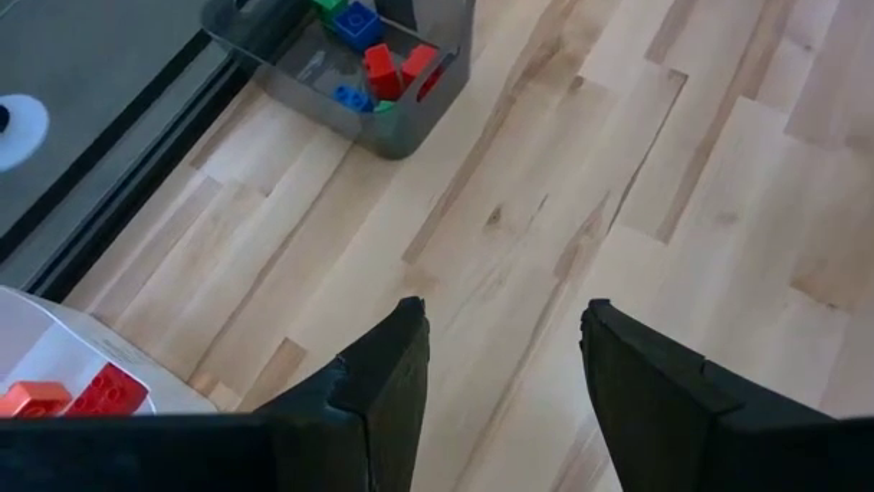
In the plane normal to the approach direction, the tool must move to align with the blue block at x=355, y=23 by 11.1 cm left and 9.5 cm up.
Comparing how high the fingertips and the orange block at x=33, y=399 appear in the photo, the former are higher.
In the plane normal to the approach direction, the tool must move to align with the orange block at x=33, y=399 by 30.8 cm left and 15.8 cm down.
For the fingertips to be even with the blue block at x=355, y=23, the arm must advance 37.2 cm.
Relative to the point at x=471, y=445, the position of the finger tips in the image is higher.
